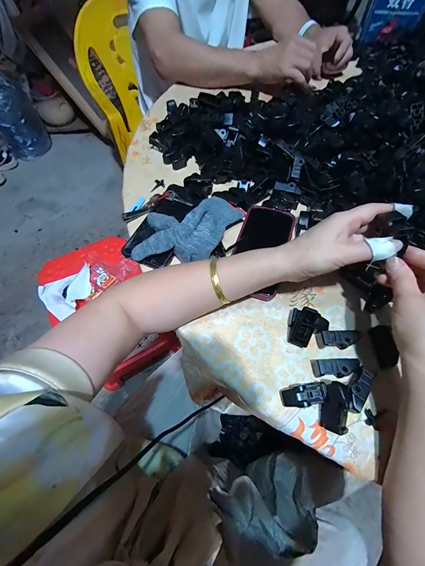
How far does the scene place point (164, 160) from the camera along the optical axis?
0.478m

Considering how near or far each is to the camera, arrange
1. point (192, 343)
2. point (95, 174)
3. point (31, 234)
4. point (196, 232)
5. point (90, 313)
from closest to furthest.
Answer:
point (90, 313) < point (192, 343) < point (196, 232) < point (31, 234) < point (95, 174)

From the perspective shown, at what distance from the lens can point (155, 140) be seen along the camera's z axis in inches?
20.02

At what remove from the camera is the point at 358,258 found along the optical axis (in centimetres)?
24.0

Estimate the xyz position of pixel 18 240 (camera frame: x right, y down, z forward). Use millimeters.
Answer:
(-1151, -254, 1489)

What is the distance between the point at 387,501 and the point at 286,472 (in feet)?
1.198

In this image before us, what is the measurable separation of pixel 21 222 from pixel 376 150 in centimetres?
185.6

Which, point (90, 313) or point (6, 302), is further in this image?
point (6, 302)

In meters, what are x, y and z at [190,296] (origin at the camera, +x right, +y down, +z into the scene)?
(-0.027, 0.018, 0.313)

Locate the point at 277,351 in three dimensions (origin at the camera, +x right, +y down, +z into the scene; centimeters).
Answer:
(8.1, 8.6, 31.5)

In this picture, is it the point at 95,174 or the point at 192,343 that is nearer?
the point at 192,343

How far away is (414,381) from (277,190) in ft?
1.083

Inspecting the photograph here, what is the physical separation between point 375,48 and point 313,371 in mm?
898

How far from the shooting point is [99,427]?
217mm

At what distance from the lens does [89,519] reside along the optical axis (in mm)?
193

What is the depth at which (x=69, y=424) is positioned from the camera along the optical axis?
7.75 inches

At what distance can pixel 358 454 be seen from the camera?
263 mm

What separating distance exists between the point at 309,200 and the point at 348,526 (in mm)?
612

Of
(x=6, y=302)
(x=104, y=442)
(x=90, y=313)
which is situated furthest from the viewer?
(x=6, y=302)

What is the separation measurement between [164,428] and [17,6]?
2.820 m

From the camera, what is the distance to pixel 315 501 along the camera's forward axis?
0.451m

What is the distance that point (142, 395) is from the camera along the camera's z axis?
520 mm
